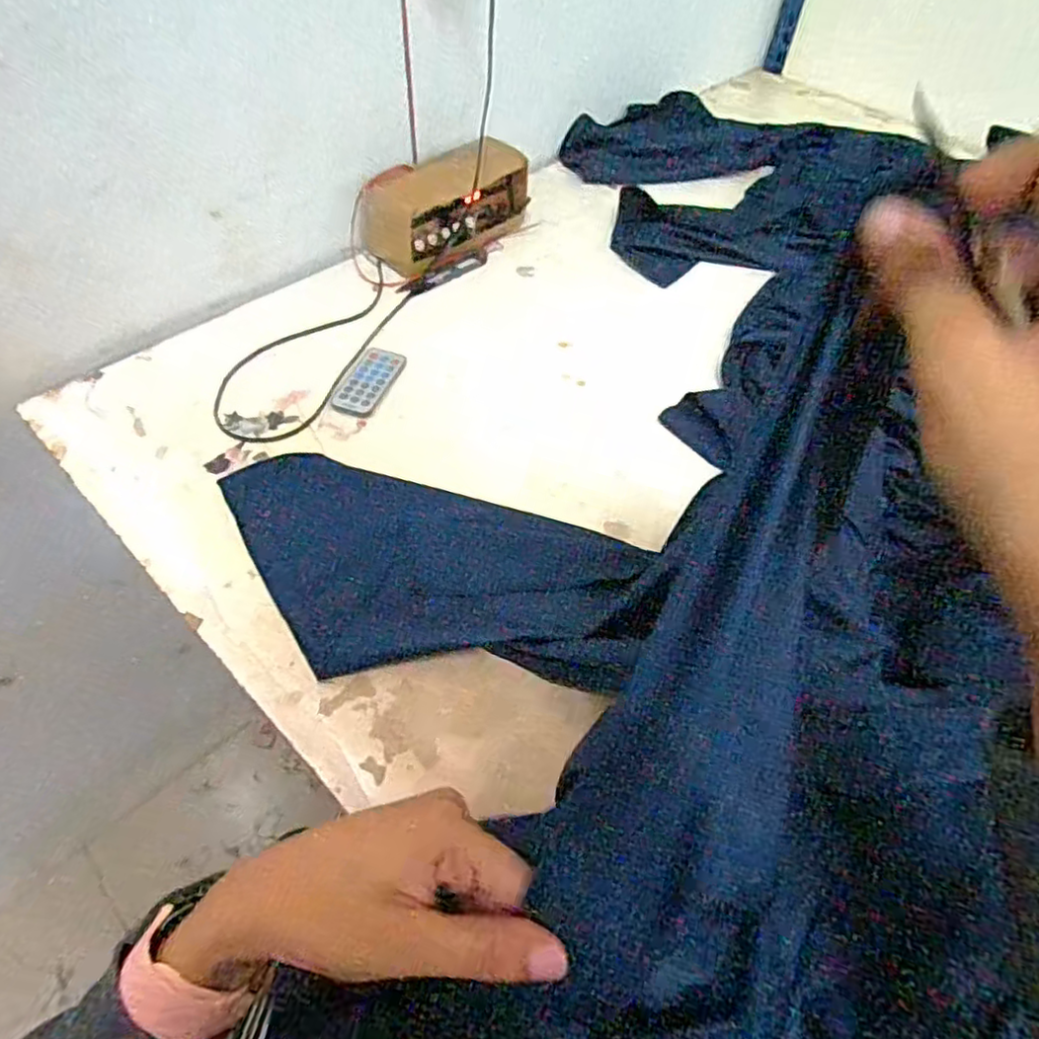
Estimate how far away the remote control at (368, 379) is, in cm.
60.8
